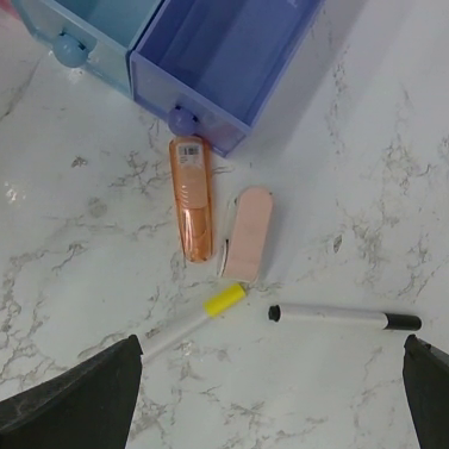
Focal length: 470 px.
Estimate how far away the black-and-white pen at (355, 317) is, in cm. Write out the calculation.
True size ≈ 12.2 cm
Edge pixels: (268, 311), (420, 322)
Apparent size = √((420 - 268)² + (322 - 311)²) = 152 px
Distance from the camera = focal length · true size / apparent size = 470 · 12.2 / 152 = 37.7 cm
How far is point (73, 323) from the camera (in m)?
0.315
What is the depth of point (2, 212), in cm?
30.1
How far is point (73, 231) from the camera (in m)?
0.312
